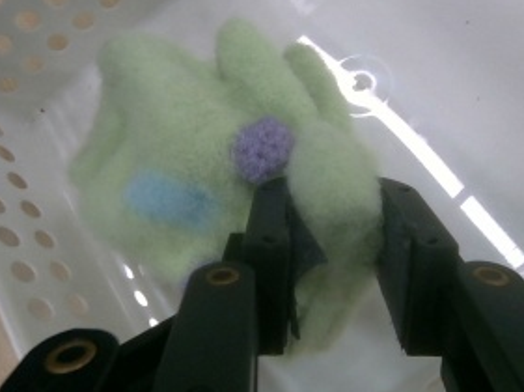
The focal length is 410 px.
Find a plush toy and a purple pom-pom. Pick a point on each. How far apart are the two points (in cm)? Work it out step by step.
Plush toy: at (207, 127), depth ≈ 8.9 cm
Purple pom-pom: at (265, 139), depth ≈ 8.9 cm
Offset across the image ≈ 1.3 cm
Depth offset = 8.9 - 8.9 = 0.0 cm
Total distance = sqrt(offset across the image^2 + depth offset^2) = sqrt(1.3^2 + 0.0^2) = 1.3 cm
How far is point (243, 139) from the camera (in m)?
0.088
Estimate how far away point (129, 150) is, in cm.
10.2
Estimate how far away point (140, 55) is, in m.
0.097
